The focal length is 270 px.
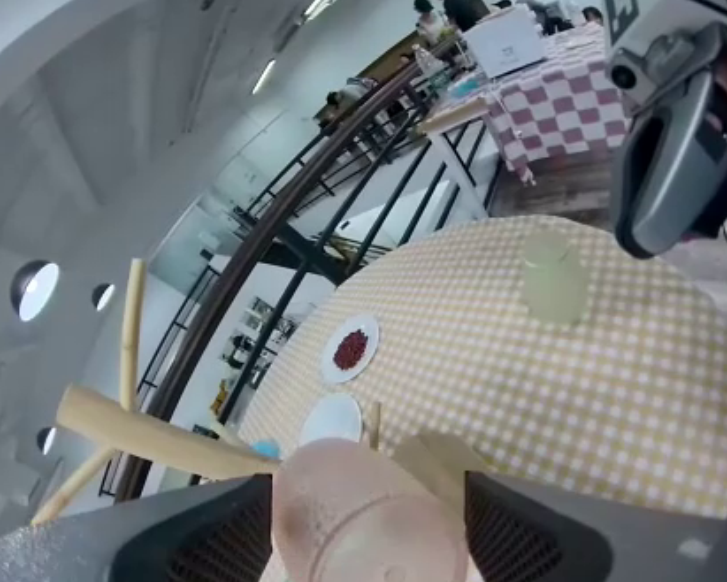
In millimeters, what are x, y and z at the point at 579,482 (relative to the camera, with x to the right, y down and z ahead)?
(207, 172, 167)

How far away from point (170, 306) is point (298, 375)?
589.5cm

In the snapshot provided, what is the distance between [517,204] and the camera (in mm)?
1638

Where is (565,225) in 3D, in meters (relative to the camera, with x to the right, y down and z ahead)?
(0.313, -0.116, 0.364)

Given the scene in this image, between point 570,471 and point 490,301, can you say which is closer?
point 570,471

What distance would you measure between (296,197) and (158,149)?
5.57 meters

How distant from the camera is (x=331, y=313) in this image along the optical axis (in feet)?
2.21

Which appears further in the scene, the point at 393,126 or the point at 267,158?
the point at 267,158

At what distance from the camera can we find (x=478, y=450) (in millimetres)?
254

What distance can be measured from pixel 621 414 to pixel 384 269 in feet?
1.71

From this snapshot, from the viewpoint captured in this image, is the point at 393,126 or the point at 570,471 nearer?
the point at 570,471

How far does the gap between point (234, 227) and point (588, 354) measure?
677.7cm

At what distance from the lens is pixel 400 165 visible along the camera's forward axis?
138.43 inches

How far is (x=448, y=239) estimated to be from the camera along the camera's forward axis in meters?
0.54

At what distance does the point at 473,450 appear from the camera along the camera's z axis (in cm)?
25.4

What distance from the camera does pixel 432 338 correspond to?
40.9 cm

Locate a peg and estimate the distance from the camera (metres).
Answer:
[154,436], 0.098 metres

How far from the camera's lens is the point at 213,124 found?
16.759ft
